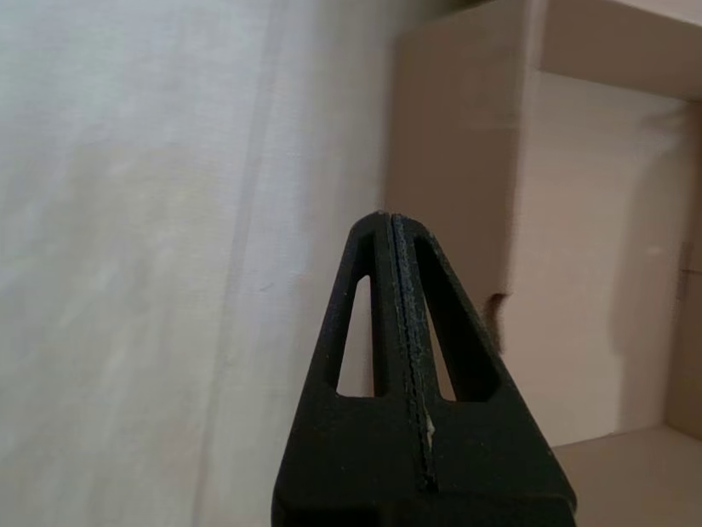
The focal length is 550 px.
How far from the surface at [644, 504] is the surface at [576, 436] in mm? Digits only.

85

From this vantage point, how far off is the surface at [103, 180] in mm? Digits only.

277

Figure out whether the surface at [647, 107] or the surface at [644, 504] is nearer the camera.

surface at [644, 504]

quick q: the surface at [409, 42] farther from cam than the surface at [385, 476]? Reply YES or NO.

YES

What's the z-distance of the surface at [678, 388] from the camera in mm? Digits only.

490

